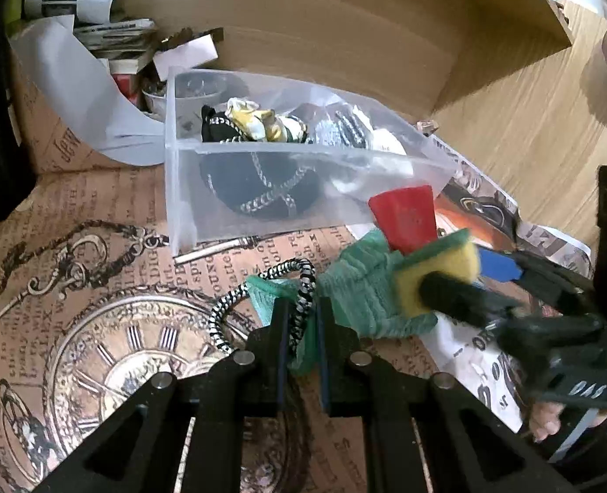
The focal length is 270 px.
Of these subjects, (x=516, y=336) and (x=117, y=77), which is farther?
(x=117, y=77)

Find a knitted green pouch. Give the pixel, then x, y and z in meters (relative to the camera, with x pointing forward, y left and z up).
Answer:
(362,293), at (0.139, -0.031, -0.025)

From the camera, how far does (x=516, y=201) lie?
326mm

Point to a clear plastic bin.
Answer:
[181,201]

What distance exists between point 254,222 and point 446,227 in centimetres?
21.6

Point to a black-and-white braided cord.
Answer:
(307, 281)

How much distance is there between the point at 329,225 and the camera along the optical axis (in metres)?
0.214

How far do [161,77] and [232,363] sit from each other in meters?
0.303

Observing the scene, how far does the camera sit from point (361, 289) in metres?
0.140

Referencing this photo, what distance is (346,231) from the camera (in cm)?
21.9

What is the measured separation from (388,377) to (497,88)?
19.61 inches

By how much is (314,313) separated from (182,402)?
68 millimetres

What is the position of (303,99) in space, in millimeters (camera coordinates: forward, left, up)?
(280, 0, 171)

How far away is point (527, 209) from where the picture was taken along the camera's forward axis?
12.19 inches

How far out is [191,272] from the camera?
155mm

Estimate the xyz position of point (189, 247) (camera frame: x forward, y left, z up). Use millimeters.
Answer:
(163, 74, -1)

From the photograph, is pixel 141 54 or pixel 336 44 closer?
pixel 141 54

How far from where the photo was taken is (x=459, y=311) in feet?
0.329

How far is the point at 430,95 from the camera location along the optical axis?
0.434 metres

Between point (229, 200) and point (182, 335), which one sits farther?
point (229, 200)
